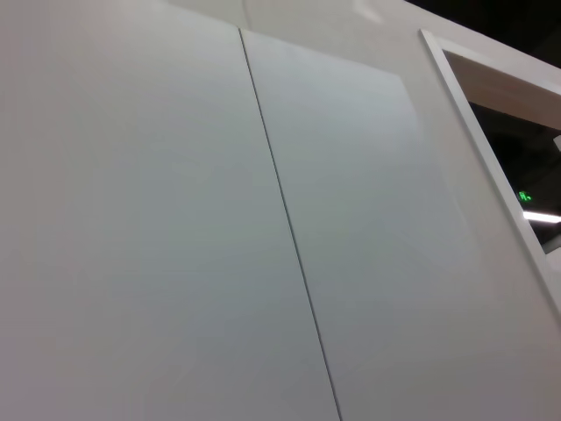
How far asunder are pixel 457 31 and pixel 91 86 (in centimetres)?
125.6

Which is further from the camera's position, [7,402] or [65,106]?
[65,106]

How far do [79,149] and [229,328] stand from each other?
267 millimetres

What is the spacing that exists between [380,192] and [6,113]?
57.9 centimetres

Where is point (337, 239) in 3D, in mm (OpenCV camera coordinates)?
(75, 42, 787)

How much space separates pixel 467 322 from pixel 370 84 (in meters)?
0.52

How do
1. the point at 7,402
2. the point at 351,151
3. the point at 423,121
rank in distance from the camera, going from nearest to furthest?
1. the point at 7,402
2. the point at 351,151
3. the point at 423,121

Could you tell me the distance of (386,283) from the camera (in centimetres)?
80.0

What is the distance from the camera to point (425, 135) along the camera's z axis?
1.13 metres

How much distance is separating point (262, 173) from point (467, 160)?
60.9 cm

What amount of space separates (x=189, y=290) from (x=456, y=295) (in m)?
0.49

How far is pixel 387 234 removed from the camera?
34.04 inches

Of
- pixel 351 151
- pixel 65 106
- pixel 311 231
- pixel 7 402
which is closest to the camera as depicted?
pixel 7 402

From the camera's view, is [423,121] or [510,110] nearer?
[423,121]

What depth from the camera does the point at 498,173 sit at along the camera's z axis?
4.029 ft

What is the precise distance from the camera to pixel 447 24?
1579 millimetres

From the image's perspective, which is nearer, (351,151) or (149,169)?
(149,169)

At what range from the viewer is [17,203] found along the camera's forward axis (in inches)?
21.30

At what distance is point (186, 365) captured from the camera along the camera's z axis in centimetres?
55.2

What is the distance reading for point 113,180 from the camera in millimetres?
618

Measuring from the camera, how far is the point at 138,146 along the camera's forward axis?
663 millimetres

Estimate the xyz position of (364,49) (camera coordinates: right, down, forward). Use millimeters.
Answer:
(172, -359, 1182)

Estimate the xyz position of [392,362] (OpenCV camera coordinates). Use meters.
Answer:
(0.144, 0.205, 0.725)
